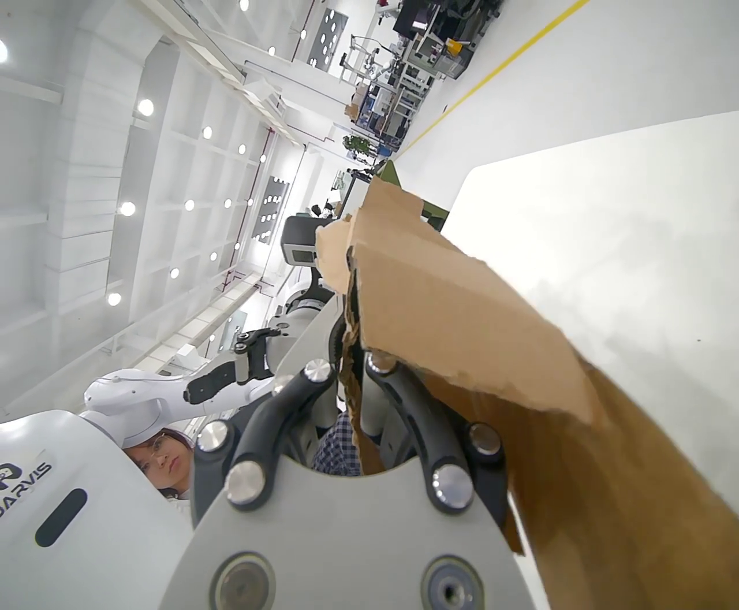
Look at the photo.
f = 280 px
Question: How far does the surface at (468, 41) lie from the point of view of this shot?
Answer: around 2696 mm

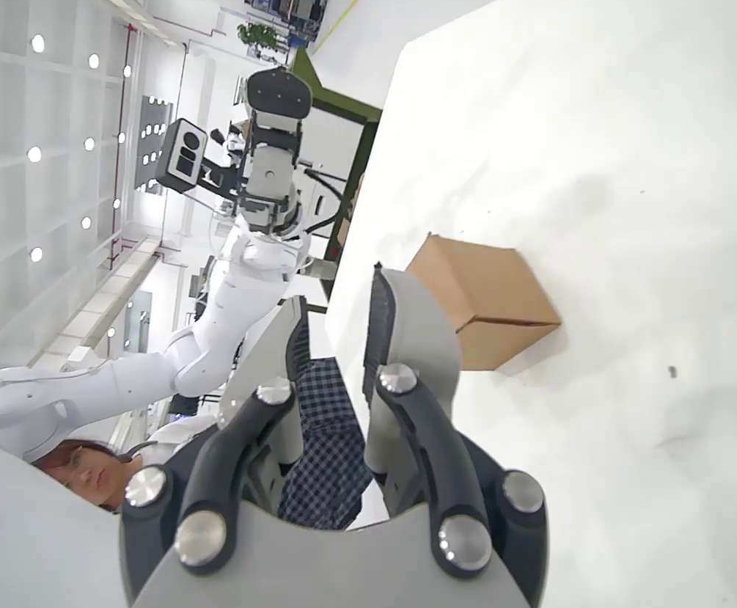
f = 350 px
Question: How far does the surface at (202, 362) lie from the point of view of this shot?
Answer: around 530 mm

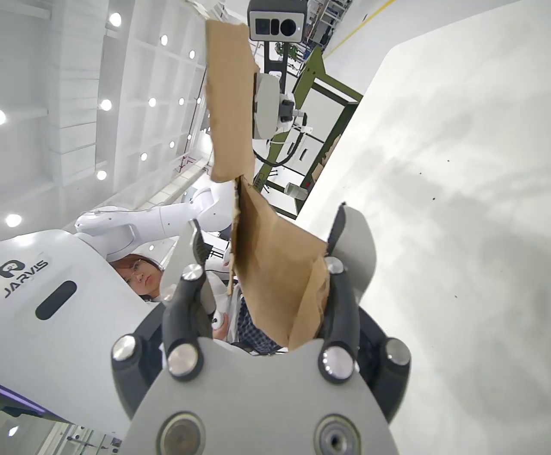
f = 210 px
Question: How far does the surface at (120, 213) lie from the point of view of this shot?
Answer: around 489 mm

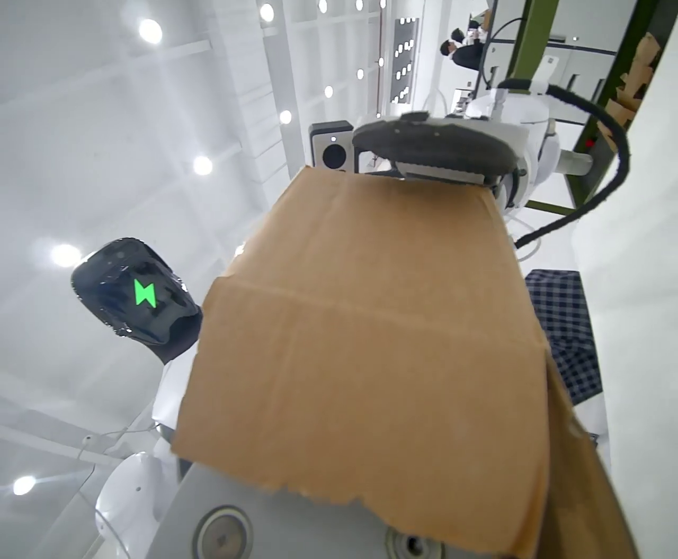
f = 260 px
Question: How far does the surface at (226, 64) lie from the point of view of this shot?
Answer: around 3486 mm

